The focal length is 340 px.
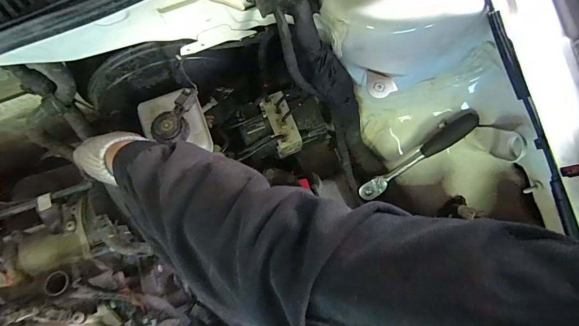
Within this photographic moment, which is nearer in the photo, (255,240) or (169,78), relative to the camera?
(255,240)

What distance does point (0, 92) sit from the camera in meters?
0.598

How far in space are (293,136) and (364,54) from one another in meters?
0.178

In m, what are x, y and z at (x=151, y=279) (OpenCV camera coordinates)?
(-0.201, 0.169, 0.488)

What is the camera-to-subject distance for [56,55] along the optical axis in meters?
0.393

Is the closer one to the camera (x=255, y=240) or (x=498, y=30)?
(x=255, y=240)

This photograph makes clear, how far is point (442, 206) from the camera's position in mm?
550

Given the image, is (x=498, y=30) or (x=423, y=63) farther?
(x=423, y=63)

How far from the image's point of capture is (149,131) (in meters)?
0.479

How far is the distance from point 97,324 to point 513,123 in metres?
0.583

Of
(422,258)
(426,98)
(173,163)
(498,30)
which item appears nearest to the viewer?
(422,258)

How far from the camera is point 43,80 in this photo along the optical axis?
0.488 m

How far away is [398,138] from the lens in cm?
53.1

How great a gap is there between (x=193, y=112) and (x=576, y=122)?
1.539 feet

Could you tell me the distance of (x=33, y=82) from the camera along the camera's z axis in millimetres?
482

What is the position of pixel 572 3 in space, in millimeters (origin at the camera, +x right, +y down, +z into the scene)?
(314, -177, 374)

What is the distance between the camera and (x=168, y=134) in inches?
17.48

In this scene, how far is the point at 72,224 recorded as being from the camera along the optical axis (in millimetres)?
437

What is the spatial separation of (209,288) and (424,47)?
0.358 m

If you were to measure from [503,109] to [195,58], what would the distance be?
432 mm

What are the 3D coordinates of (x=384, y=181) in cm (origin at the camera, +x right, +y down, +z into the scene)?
(15.1, 2.9, 53.3)

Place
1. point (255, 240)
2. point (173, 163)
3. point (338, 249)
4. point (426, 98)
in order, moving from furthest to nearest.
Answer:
1. point (426, 98)
2. point (173, 163)
3. point (255, 240)
4. point (338, 249)

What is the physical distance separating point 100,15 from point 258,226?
25.6 centimetres
